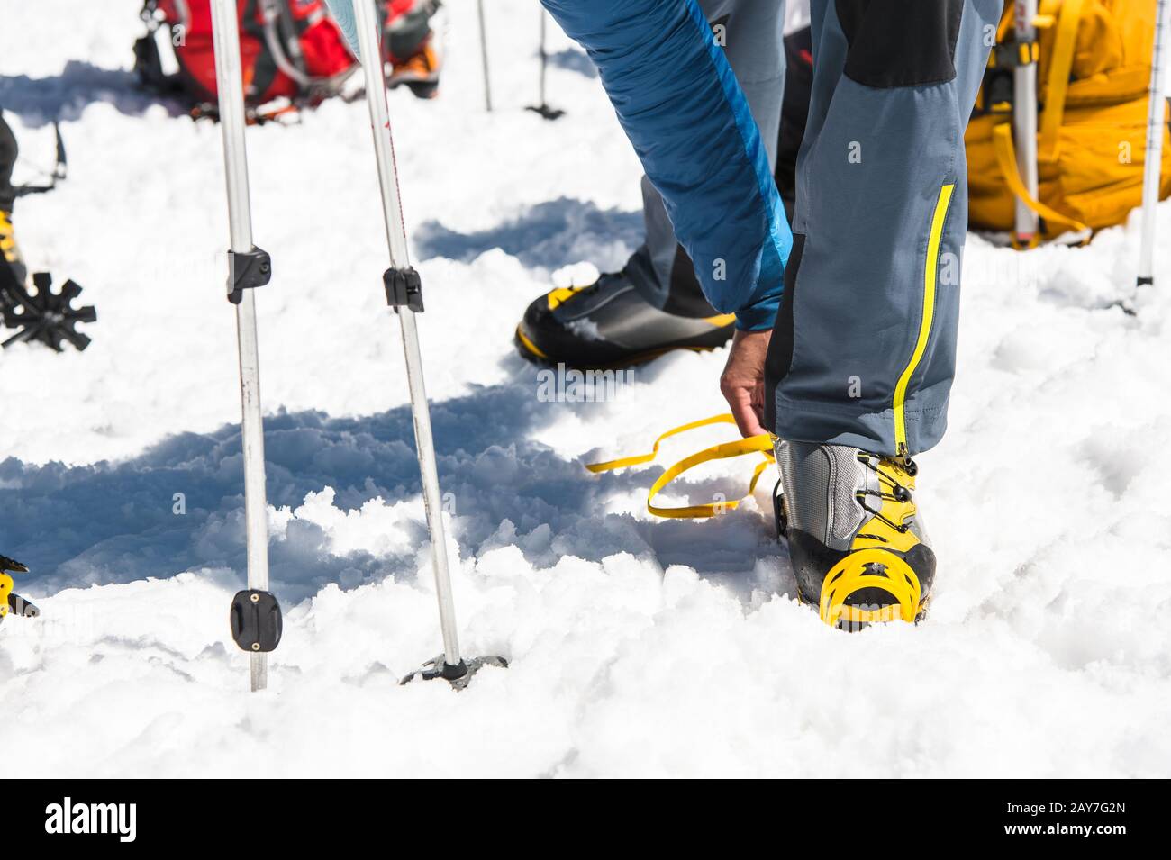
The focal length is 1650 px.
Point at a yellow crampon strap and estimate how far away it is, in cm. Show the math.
Position in the image: (694, 461)
Opposite edges: (590, 470), (771, 454)
Span in pixels = √((771 - 590)² + (470 - 454)²) = 182 px
Physical span ≈ 21.6 cm
Depth = focal length · physical span / span in pixels = 1650 · 21.6 / 182 = 195.8 cm
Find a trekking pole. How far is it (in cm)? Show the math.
Position in the image: (543, 66)
Opposite edges: (541, 7), (546, 118)
Span in pixels = √((546 - 541)² + (118 - 7)²) = 111 px
Physical span ≈ 24.2 cm
Depth = focal length · physical span / span in pixels = 1650 · 24.2 / 111 = 359.7 cm
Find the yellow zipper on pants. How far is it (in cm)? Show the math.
Position in the image: (928, 316)
Opposite edges: (900, 454), (947, 185)
Span in pixels = √((947 - 900)² + (454 - 185)²) = 273 px
Physical span ≈ 27.8 cm
Depth = focal length · physical span / span in pixels = 1650 · 27.8 / 273 = 168.0 cm
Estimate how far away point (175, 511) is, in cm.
196.8
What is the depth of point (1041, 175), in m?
2.715
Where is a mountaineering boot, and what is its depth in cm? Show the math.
Position in the image: (610, 328)
Opposite edges: (516, 328), (732, 328)
Span in pixels = 732 - 516 = 216 px
Physical span ≈ 30.9 cm
Depth = focal length · physical span / span in pixels = 1650 · 30.9 / 216 = 236.0 cm
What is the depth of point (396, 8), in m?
3.850
